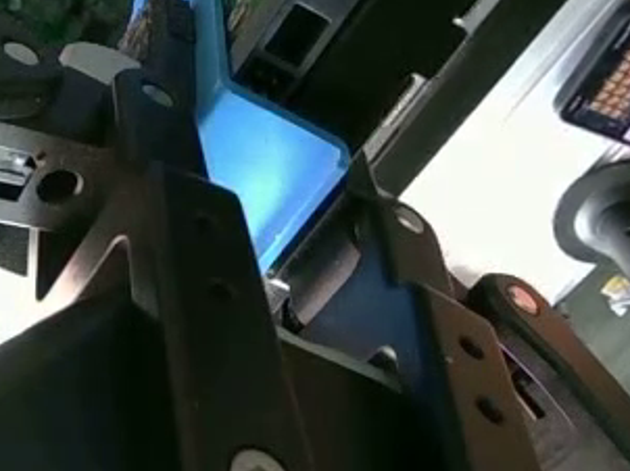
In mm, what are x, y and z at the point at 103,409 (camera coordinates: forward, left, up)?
(71, 18, -15)

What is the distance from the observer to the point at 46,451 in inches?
2.57

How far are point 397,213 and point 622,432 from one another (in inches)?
1.69

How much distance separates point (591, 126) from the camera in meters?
0.529

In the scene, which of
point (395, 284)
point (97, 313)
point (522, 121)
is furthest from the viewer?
point (522, 121)

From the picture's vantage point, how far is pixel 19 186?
0.108m

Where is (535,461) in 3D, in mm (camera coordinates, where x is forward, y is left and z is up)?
(89, -21, -22)

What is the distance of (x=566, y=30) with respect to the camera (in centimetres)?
49.9

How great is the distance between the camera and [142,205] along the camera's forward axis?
0.088m

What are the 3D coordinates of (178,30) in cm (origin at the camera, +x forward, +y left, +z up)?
(14.1, 2.4, 3.6)

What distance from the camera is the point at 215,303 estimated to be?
0.080 metres

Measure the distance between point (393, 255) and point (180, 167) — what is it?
34 mm

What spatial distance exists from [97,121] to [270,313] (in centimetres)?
4.3

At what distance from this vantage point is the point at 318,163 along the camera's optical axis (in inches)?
5.07

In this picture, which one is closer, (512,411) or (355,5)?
(512,411)

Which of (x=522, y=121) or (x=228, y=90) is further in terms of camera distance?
(x=522, y=121)

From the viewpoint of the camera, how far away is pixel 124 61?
0.410 ft

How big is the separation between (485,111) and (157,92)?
431 millimetres

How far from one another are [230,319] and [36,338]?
1.8cm

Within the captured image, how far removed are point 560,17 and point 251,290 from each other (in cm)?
45.5

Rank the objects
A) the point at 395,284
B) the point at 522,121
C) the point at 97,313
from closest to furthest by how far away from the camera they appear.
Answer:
the point at 97,313, the point at 395,284, the point at 522,121

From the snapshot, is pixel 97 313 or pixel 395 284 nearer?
pixel 97 313

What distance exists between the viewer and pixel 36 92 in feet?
0.342
